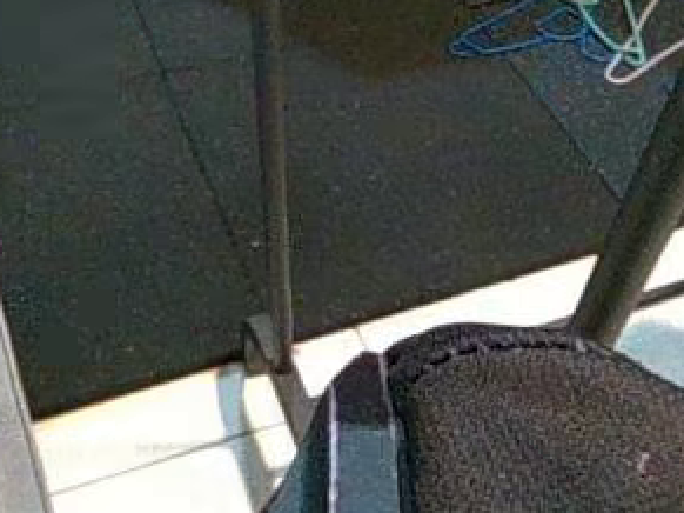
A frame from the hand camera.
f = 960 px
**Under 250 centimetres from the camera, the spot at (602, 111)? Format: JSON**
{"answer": true}

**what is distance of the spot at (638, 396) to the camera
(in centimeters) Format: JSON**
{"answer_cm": 10.5}

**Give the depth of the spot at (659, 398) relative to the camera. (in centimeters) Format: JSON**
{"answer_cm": 10.5}

